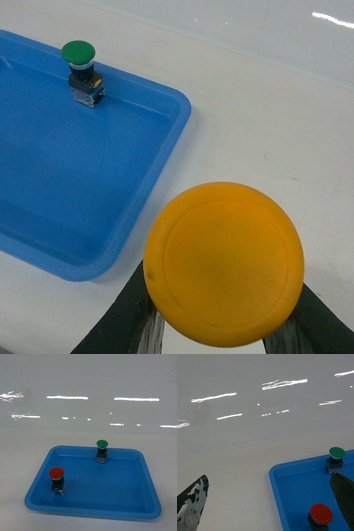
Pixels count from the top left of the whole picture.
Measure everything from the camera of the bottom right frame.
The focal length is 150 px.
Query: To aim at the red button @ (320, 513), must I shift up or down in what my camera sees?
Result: down
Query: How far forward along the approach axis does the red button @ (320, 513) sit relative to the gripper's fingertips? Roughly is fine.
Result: about 94mm
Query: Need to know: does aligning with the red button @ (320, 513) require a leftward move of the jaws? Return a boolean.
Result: false
